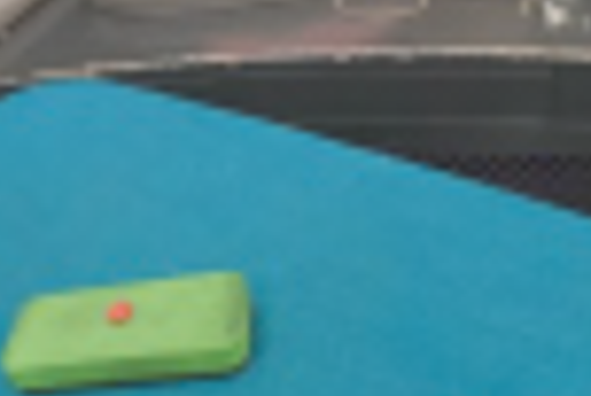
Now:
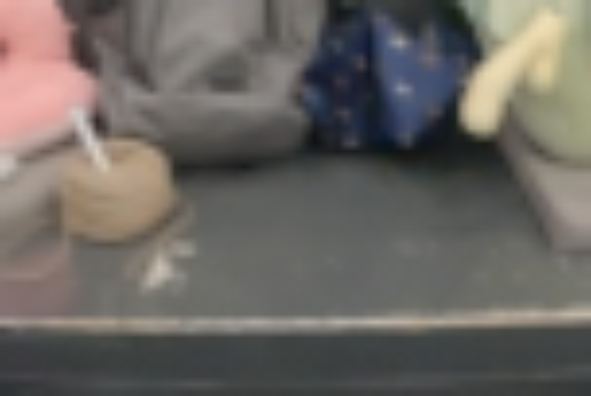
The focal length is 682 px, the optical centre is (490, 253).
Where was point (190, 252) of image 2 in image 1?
[577, 1]
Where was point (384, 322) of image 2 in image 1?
out of view
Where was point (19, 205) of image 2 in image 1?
out of view
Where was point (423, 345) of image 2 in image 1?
out of view
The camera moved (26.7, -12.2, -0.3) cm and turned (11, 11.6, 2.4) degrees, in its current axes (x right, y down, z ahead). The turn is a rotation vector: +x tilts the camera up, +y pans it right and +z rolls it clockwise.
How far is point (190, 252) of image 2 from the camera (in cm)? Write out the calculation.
Same point in image 1: (577, 1)
Lens distortion: too large to triangulate
Depth by eye ≈ 68.8 cm
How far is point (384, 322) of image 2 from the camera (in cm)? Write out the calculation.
Same point in image 1: out of view, so can't triangulate
Depth by eye ≈ 60.9 cm
